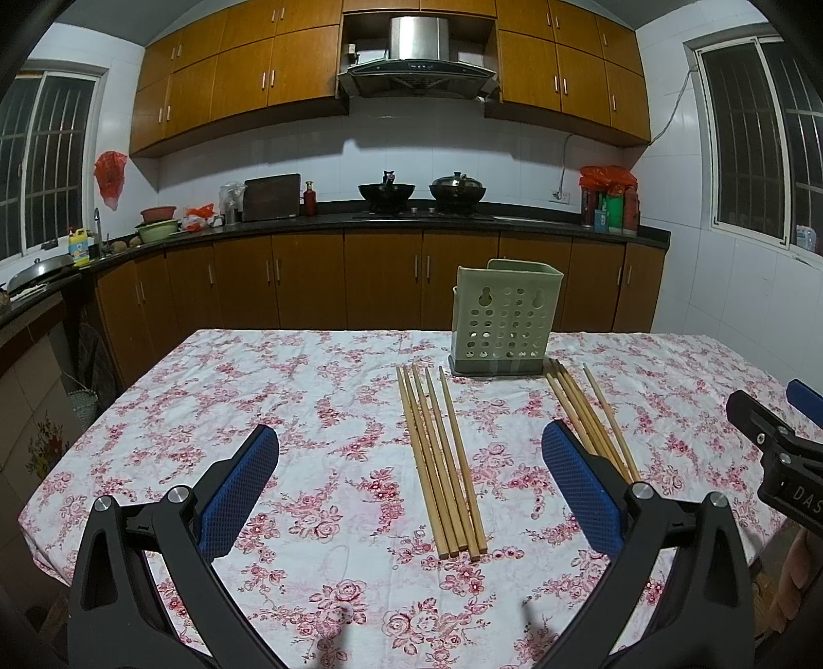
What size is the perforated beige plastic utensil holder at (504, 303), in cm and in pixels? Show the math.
Physical span ≈ 15.6 cm
Edges: (503, 375), (510, 260)
Span in the image = √((510 − 503)² + (375 − 260)²) = 115 px
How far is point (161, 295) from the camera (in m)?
1.436
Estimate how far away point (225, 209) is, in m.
1.792
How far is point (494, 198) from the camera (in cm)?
193.2
